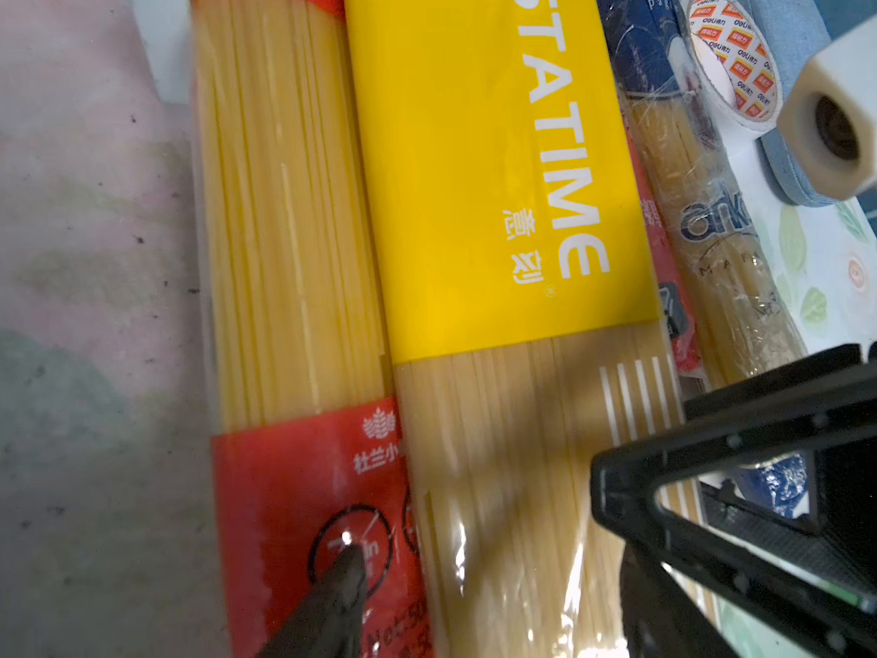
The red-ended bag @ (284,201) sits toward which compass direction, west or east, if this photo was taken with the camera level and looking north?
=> west
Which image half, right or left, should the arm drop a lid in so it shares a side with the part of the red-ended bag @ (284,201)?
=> left
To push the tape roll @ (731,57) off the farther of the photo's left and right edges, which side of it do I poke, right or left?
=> right
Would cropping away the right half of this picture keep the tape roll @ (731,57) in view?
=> no
